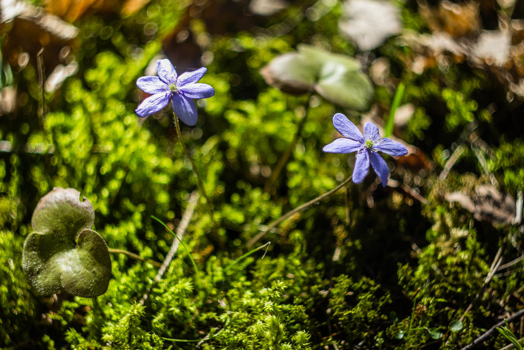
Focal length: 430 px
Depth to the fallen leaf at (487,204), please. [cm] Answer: 17.4 centimetres
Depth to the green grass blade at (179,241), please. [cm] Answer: 13.8 centimetres
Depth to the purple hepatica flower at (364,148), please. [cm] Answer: 13.2 centimetres
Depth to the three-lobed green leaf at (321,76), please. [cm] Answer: 18.2 centimetres
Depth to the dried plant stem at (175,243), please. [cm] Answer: 16.5 centimetres
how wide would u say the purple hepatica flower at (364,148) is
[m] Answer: 0.022 metres
